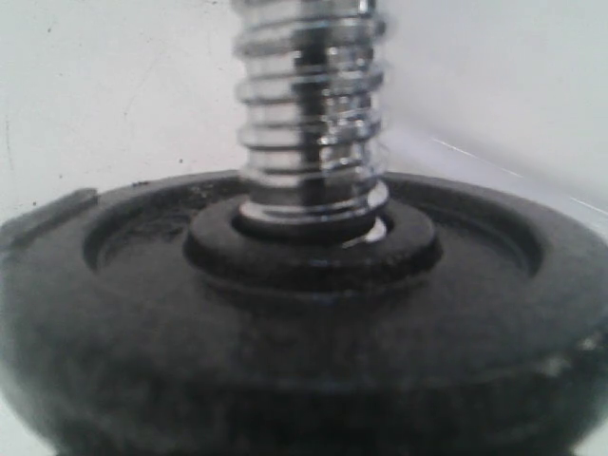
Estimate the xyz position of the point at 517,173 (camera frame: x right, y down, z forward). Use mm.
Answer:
(88, -14, 194)

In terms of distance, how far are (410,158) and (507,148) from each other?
0.135 ft

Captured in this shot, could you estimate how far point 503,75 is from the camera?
0.637 feet

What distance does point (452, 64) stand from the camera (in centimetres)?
19.2

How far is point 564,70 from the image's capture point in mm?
197

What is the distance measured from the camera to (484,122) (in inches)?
7.60

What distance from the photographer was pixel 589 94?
19.8cm

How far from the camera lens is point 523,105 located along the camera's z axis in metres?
0.20

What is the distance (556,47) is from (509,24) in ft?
0.07

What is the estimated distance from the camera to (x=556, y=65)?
196 millimetres

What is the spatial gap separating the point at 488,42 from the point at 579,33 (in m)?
0.04

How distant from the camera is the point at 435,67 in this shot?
191mm

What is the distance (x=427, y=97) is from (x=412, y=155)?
0.080 feet

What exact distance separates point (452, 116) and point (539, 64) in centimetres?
4.3

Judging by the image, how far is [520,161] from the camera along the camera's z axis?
0.637 ft

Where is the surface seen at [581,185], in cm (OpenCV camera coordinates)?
(11.6, -0.9, 19.7)

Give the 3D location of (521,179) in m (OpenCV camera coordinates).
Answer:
(0.090, -0.011, 0.194)
